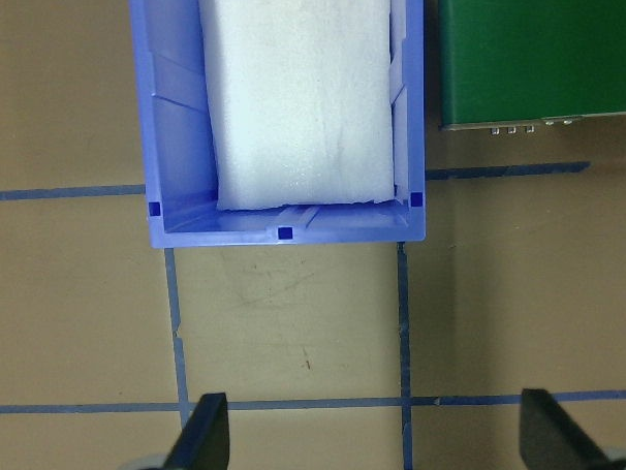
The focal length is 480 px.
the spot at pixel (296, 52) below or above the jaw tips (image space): Above.
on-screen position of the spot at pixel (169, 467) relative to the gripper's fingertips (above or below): Below.
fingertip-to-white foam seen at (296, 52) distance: 35 centimetres.
